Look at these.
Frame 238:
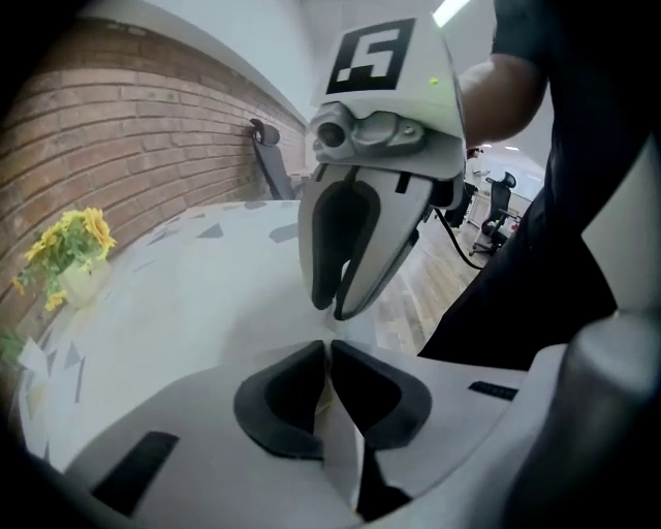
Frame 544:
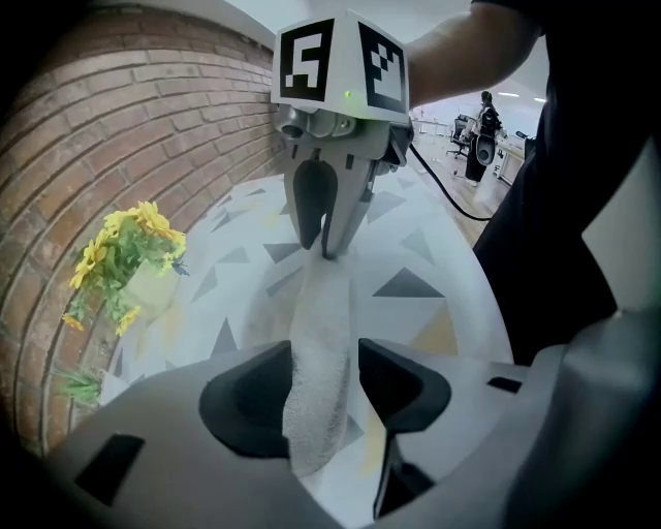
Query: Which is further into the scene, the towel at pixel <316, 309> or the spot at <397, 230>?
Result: the spot at <397, 230>
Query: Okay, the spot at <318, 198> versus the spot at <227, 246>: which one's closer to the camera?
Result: the spot at <318, 198>
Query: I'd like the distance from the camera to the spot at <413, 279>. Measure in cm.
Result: 16.8 centimeters
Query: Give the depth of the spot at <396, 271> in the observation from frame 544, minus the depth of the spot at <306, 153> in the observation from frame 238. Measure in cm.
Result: -210.2 centimeters
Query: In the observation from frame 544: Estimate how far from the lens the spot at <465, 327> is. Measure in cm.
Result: 12.3 centimeters
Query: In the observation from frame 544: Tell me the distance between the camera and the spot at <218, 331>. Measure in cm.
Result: 15.8 centimeters
